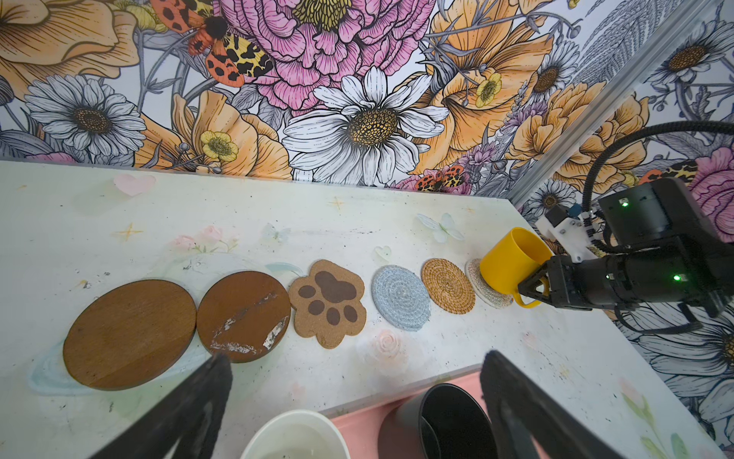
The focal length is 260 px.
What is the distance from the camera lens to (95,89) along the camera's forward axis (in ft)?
1.119

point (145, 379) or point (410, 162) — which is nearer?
point (145, 379)

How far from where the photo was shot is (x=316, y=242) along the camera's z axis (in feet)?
1.457

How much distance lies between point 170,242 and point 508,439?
16.56 inches

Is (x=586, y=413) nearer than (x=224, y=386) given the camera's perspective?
No

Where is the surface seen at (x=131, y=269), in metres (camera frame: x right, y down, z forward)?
(-0.296, 0.047, 0.314)

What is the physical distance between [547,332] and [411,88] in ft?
1.654

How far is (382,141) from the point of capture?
549 millimetres

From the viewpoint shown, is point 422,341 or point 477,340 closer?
point 422,341

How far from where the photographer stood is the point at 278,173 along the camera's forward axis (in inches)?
20.82

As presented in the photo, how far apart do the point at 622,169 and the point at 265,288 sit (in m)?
0.827

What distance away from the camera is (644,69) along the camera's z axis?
0.590 m

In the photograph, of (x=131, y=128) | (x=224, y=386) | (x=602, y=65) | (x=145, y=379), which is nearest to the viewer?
(x=224, y=386)

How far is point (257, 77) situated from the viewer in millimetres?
392

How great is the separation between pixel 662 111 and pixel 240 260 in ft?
2.934

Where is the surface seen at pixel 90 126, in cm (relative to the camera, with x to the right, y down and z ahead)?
(-42.1, -14.6, 37.1)

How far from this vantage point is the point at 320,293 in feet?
1.249

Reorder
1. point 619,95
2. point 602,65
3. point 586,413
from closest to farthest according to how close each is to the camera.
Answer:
point 586,413, point 602,65, point 619,95

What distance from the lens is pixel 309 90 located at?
429mm

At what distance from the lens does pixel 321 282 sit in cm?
39.2

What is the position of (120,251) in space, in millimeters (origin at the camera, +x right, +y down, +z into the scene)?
(-319, 27, 322)

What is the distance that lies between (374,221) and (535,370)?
14.24 inches

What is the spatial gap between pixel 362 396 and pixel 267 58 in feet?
1.508
